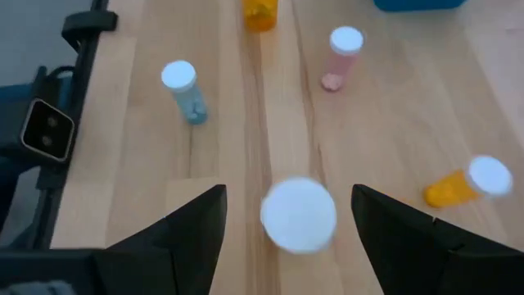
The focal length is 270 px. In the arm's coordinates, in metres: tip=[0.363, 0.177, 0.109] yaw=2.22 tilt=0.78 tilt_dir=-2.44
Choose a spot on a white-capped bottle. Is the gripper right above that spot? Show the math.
White-capped bottle: at (299, 213)
Spot straight below the gripper: (285, 215)
Error right in the picture ~ 0.008 m
Error up in the picture ~ 0.001 m
Picture right, in the arm's axes = (cos(yaw), sin(yaw)) = (cos(2.22), sin(2.22)) = (-0.605, 0.797)
Picture up, in the arm's axes = (-sin(yaw), cos(yaw)) = (-0.797, -0.605)
Move = error right * picture right + error up * picture up = 0.008 * (-0.605, 0.797) + 0.001 * (-0.797, -0.605) = (-0.006, 0.006) m
New position = tip + move = (0.363, 0.177) + (-0.006, 0.006) = (0.357, 0.183) m
Distance to move = sqrt((-0.006)**2 + 0.006**2) = 0.008 m
Lined up (within 0.02 m)? 0.008 < 0.02, so yes
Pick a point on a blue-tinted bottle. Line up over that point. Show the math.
Blue-tinted bottle: at (183, 91)
Spot straight below the gripper: (285, 215)
Error right in the picture ~ -0.075 m
Error up in the picture ~ 0.097 m
Picture right, in the arm's axes = (cos(yaw), sin(yaw)) = (cos(2.22), sin(2.22)) = (-0.605, 0.797)
Picture up, in the arm's axes = (-sin(yaw), cos(yaw)) = (-0.797, -0.605)
Move = error right * picture right + error up * picture up = -0.075 * (-0.605, 0.797) + 0.097 * (-0.797, -0.605) = (-0.032, -0.118) m
New position = tip + move = (0.363, 0.177) + (-0.032, -0.118) = (0.331, 0.059) m
Distance to move = sqrt((-0.032)**2 + (-0.118)**2) = 0.122 m
Already lined up (within 0.02 m)? 0.122 >= 0.02, so no
